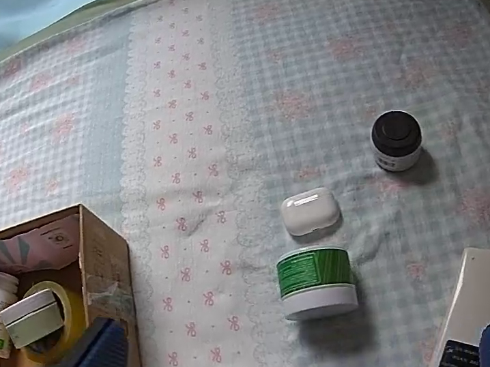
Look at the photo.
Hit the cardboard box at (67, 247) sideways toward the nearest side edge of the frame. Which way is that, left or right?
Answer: left
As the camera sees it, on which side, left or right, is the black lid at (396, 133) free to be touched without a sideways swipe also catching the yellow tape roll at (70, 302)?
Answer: right
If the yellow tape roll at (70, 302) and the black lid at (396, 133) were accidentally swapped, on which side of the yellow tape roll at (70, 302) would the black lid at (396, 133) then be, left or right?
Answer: left
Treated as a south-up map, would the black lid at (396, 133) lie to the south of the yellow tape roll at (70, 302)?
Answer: yes
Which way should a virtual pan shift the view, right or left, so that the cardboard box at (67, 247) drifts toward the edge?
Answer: right
